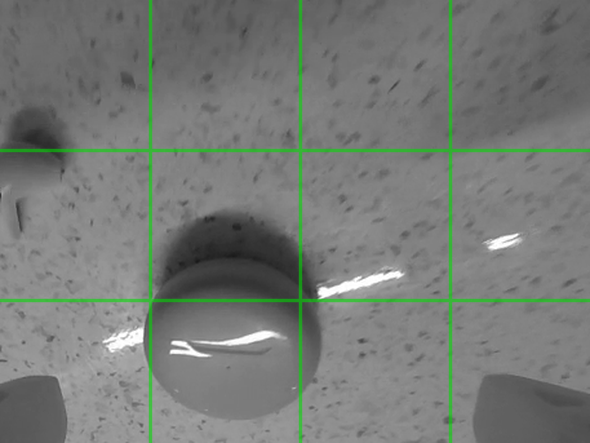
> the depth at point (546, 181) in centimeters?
Around 13.3 cm.
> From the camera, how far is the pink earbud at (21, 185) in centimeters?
Around 12.0 cm.
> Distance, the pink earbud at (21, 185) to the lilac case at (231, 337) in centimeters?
Approximately 6.5 cm.
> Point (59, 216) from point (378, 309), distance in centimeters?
The distance is about 9.5 cm.
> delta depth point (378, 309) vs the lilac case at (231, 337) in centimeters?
Close to 2.1 cm.
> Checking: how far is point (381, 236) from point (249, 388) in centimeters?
roughly 5.5 cm
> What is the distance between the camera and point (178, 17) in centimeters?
11.5 cm or so.
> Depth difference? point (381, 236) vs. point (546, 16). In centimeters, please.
Estimated 2.4 cm.
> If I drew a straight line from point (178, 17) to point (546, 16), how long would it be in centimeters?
That's roughly 8.4 cm.
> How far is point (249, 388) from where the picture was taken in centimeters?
Estimated at 13.8 cm.
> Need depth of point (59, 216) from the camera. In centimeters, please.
Depth: 13.6 cm.
